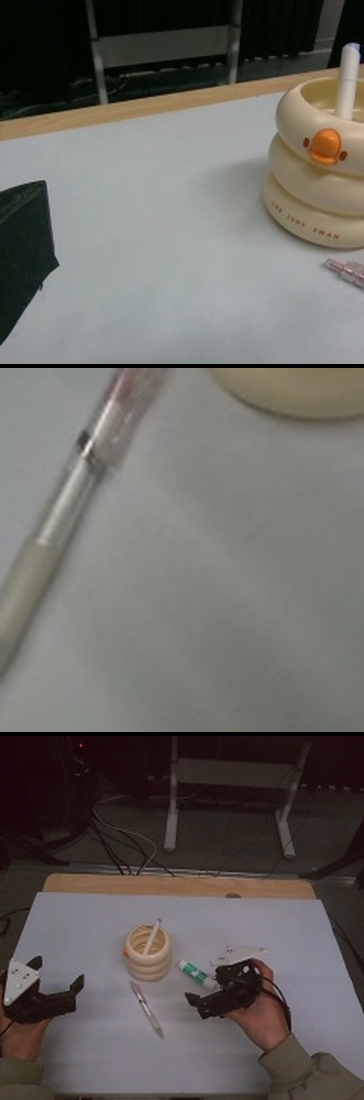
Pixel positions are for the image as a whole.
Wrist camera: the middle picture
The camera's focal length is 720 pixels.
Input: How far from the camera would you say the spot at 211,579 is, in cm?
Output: 22.3
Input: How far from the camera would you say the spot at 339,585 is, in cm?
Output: 21.5
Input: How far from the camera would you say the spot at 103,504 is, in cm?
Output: 24.0
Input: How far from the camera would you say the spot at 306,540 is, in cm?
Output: 22.3
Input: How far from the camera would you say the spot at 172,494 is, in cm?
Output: 23.8
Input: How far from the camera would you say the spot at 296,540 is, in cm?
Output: 22.4
